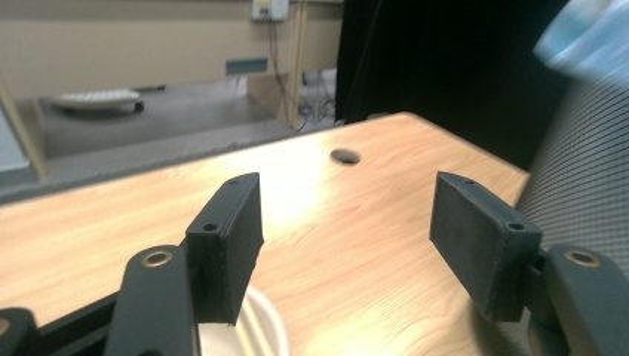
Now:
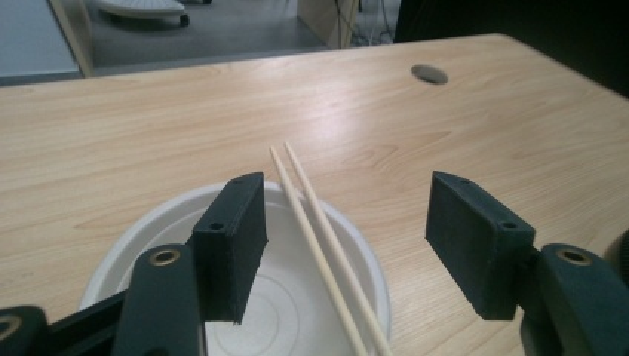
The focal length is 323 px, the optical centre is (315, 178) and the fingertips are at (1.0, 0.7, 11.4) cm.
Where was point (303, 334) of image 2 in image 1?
out of view
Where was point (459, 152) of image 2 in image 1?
[365, 222]
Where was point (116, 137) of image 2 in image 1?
[77, 246]
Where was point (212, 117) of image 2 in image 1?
[163, 218]
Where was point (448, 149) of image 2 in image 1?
[357, 220]
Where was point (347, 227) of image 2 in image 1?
[264, 304]
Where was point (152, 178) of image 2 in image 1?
[110, 279]
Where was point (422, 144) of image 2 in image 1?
[336, 220]
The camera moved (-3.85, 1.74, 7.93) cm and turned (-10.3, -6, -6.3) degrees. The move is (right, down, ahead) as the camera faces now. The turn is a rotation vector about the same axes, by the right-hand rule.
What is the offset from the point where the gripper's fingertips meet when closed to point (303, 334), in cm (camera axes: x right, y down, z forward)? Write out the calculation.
In image 1: out of view, so can't triangulate
Depth by eye ≈ 17.9 cm
Right of the camera = (x - centre x) * depth / focal length = (303 - 315) * 17.9 / 323 = -0.7 cm
Down from the camera = (y - centre y) * depth / focal length = (334 - 178) * 17.9 / 323 = 8.6 cm
Offset = (right, down, depth) - fingertips = (-0.7, 8.6, 17.9) - (1.0, 0.7, 11.4) = (-1.7, 7.9, 6.5) cm
Is that point where the fingertips would close? no
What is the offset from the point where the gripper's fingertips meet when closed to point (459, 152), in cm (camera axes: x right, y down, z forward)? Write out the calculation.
In image 1: (365, 222)
Lens distortion: small
With the camera's turn undone = (365, 222) rotated by (10.3, 6, 6.3) degrees = (398, 171)
Shift in x = 398 - 459 = -61 px
Pixels from centre = 398 - 315 = 83 px
Depth = (focal length * move right - pixels from centre * move ahead) / shift = (323 * (-3.85) - 83 * 7.93) / (-61) = (-1243.55 - 658.19) / (-61) = -1901.74 / (-61) = 31.2 cm
Right of the camera = (x - centre x) * depth / focal length = (459 - 315) * 31.2 / 323 = 13.9 cm
Down from the camera = (y - centre y) * depth / focal length = (152 - 178) * 31.2 / 323 = -2.5 cm
Offset = (right, down, depth) - fingertips = (13.9, -2.5, 31.2) - (1.0, 0.7, 11.4) = (12.9, -3.2, 19.8) cm
Is that point where the fingertips would close? no
